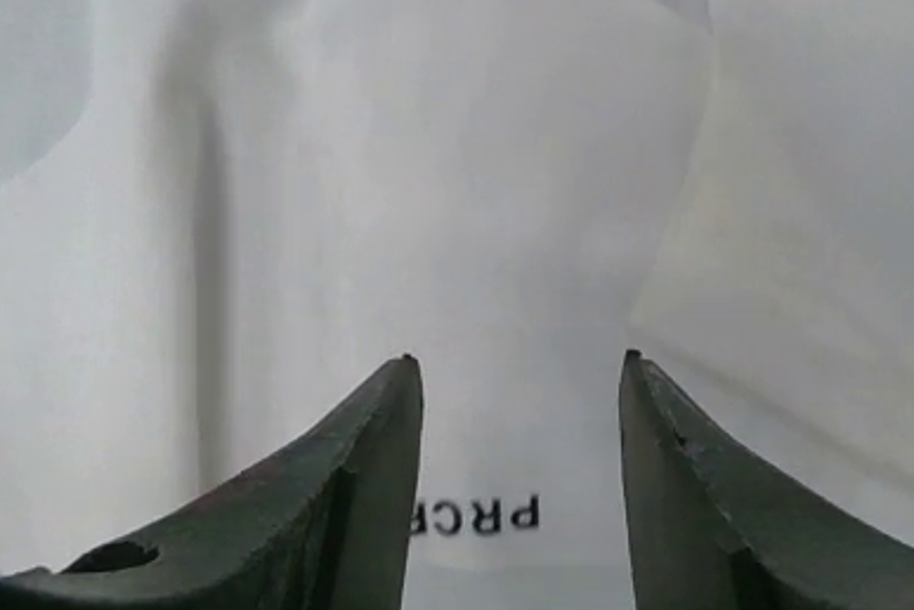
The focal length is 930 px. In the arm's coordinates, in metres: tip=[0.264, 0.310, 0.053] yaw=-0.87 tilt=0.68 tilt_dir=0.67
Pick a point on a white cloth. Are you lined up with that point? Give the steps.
White cloth: pixel (237, 74)
Spot straight below the gripper: (517, 323)
Gap right in the picture ≈ -0.054 m
Gap up in the picture ≈ 0.048 m
Picture right, in the arm's axes = (cos(yaw), sin(yaw)) = (cos(-0.87), sin(-0.87)) = (0.645, -0.764)
Picture up, in the arm's axes = (-sin(yaw), cos(yaw)) = (0.764, 0.645)
Move = gap right * picture right + gap up * picture up = -0.054 * (0.645, -0.764) + 0.048 * (0.764, 0.645) = (0.002, 0.072) m
Goal = tip + move = (0.264, 0.310) + (0.002, 0.072) = (0.266, 0.382) m
Length of the move = sqrt(0.002^2 + 0.072^2) = 0.072 m
Lined up (within 0.02 m)? 0.072 >= 0.02, so no
